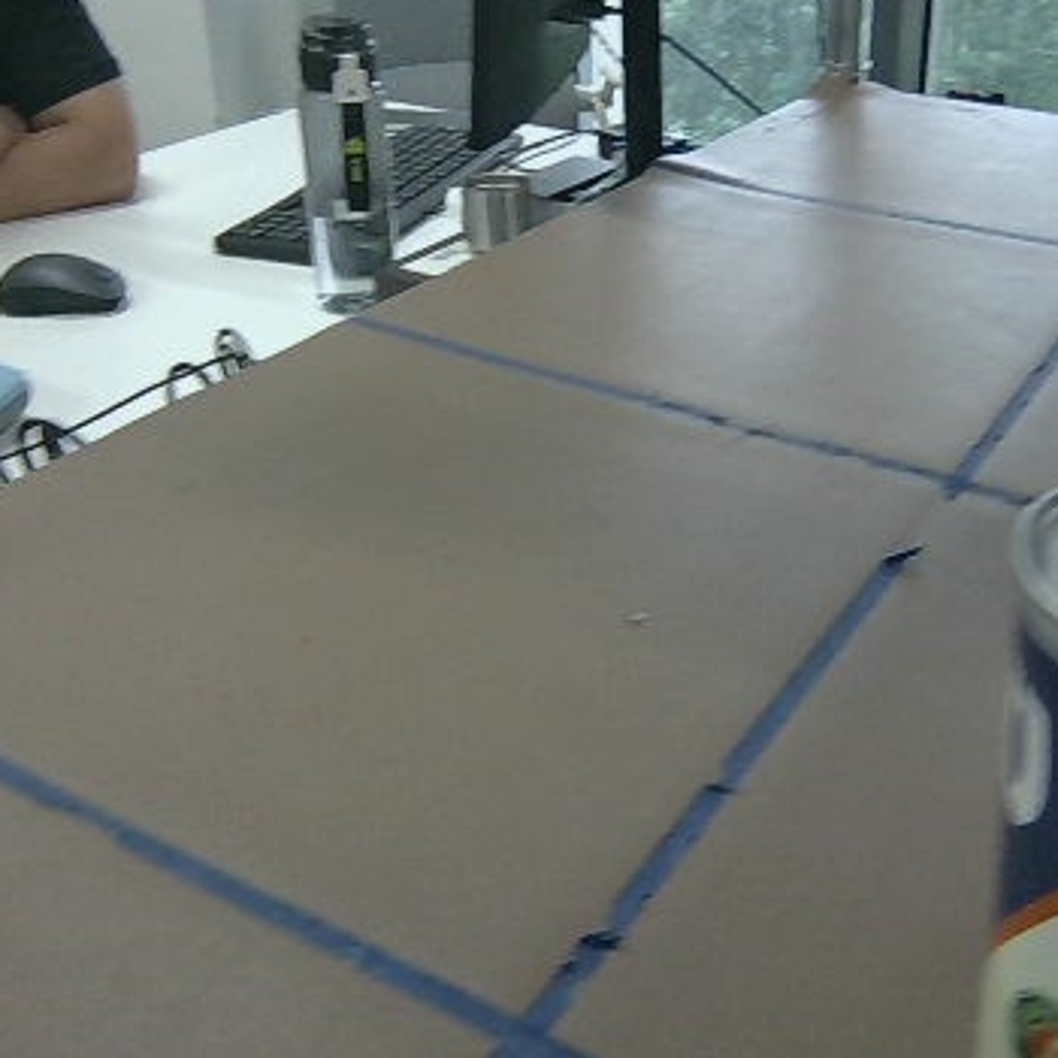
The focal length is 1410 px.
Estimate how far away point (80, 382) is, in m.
1.032
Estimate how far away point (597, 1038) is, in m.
0.408
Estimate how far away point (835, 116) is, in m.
1.406
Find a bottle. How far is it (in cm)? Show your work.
Pixel: (346, 149)
Opposite edges: (306, 166), (388, 160)
Size in pixels = √((388 - 306)² + (166 - 160)²) = 82 px
Physical size ≈ 6.4 cm
Distance = focal length × physical size / size in pixels = 1410 × 6.4 / 82 = 110.0 cm
